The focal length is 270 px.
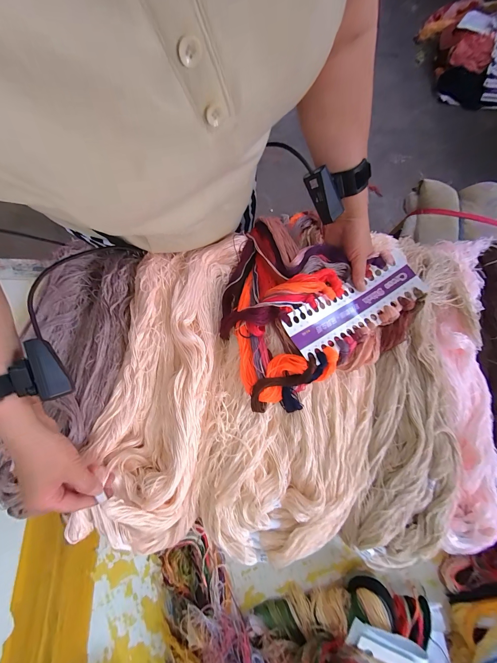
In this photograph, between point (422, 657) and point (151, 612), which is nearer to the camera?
point (422, 657)

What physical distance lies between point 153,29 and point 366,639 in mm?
623

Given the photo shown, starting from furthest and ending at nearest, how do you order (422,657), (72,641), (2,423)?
(72,641) → (422,657) → (2,423)

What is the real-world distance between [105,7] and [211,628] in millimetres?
647

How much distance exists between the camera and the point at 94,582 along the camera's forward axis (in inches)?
17.13

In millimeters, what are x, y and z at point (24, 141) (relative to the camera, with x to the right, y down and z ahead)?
(-124, -105, 148)

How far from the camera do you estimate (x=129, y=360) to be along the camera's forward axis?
426mm

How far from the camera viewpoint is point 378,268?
1.433ft

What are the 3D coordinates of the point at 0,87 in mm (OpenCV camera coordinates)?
(-118, -116, 127)

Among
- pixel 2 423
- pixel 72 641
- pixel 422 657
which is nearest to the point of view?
pixel 2 423

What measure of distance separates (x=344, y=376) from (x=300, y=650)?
404mm

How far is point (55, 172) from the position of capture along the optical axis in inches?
6.65

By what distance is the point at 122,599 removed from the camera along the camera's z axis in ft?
1.418

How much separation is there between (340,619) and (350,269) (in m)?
0.526

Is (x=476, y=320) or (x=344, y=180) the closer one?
(x=344, y=180)

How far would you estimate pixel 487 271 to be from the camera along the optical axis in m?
0.493

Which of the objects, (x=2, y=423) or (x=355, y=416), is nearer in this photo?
(x=2, y=423)

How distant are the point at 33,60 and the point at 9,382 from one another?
0.285m

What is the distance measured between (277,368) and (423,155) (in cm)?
146.0

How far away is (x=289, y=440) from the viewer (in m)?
0.406

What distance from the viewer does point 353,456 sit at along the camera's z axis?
39.8 cm

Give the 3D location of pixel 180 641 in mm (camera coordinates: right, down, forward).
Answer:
(-102, 469, 405)

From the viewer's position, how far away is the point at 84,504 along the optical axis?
33.8 centimetres
